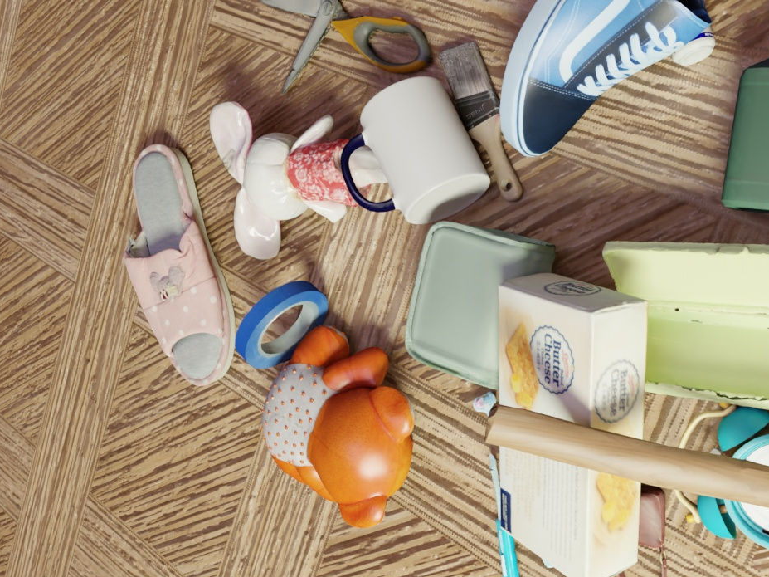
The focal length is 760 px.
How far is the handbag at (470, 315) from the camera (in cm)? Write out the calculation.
Edges: (497, 230), (450, 374)
Physical span parallel to the image plane ~ 12.6 cm
Span in pixels = sqrt((497 - 450)**2 + (374 - 230)**2) = 151 px
Depth = focal length * physical span / span in pixels = 760 * 12.6 / 151 = 63.4 cm
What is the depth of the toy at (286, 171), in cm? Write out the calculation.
Edges: (228, 172), (383, 172)
Physical span parallel to the image plane ~ 14.7 cm
Span in pixels = 383 - 228 = 155 px
Depth = focal length * physical span / span in pixels = 760 * 14.7 / 155 = 72.1 cm
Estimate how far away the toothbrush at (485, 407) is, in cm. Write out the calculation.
Edges: (487, 391), (547, 567)
Physical span parallel to the image plane ~ 15.8 cm
Span in pixels = sqrt((547 - 487)**2 + (567 - 391)**2) = 186 px
Depth = focal length * physical span / span in pixels = 760 * 15.8 / 186 = 64.6 cm
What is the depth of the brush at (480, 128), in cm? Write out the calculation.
Edges: (457, 45), (512, 201)
Physical span parallel to the image plane ~ 14.3 cm
Span in pixels = sqrt((512 - 457)**2 + (201 - 45)**2) = 165 px
Depth = focal length * physical span / span in pixels = 760 * 14.3 / 165 = 65.9 cm
